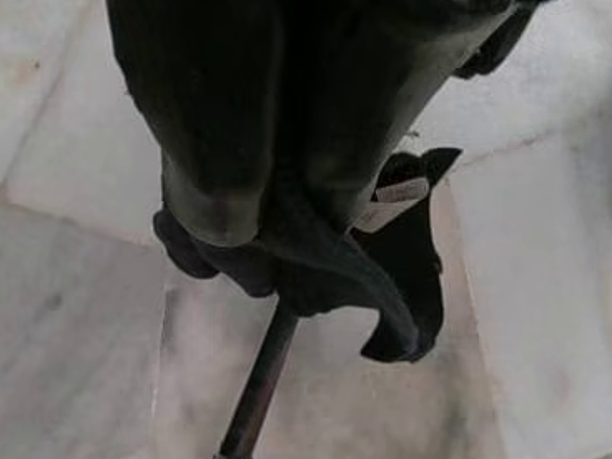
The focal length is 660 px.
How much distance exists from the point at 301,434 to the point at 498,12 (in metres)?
0.57

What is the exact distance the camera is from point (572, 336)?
62.2 cm

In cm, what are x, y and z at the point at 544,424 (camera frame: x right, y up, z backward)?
(21.5, -17.8, -61.9)

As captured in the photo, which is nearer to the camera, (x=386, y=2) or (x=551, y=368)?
(x=386, y=2)

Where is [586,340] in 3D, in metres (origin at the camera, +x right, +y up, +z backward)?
(0.249, -0.100, -0.622)

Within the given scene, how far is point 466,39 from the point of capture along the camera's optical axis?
0.09 metres

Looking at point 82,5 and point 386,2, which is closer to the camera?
point 386,2

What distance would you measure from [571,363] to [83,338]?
0.45 m

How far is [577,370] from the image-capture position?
0.62 meters

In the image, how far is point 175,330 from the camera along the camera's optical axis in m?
0.61

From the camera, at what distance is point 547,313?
622 mm

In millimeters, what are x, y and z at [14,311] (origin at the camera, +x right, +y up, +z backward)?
(-276, -77, -602)

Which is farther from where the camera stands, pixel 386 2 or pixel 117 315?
pixel 117 315

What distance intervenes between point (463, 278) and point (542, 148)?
13.3cm

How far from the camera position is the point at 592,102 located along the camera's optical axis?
24.63 inches

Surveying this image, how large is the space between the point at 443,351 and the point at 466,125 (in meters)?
0.20

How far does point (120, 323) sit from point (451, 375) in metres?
0.31

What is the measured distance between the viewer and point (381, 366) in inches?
24.20

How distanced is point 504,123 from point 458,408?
258mm

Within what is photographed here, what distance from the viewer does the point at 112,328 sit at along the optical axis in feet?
1.99

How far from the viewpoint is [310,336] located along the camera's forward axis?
0.61 metres
